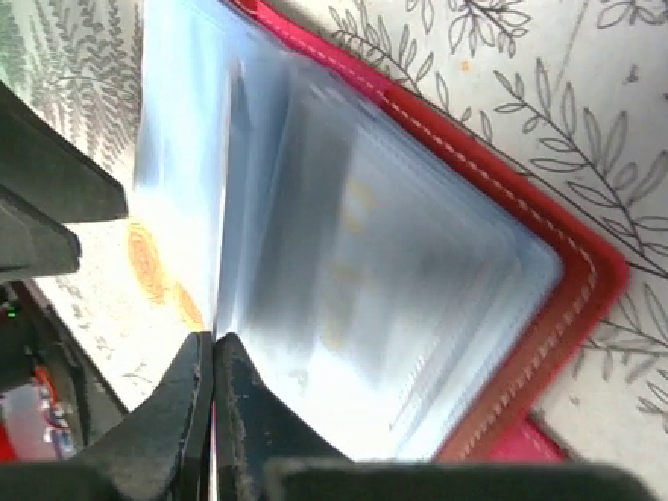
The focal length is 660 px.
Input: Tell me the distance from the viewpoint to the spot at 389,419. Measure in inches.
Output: That's 6.3 in.
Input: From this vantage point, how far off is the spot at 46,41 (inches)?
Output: The depth is 11.6 in.
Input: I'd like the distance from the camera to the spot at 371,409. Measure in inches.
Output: 6.5 in.
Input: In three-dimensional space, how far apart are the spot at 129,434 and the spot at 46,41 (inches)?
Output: approx 10.5 in
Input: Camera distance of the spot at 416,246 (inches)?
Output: Roughly 5.5 in from the viewpoint.
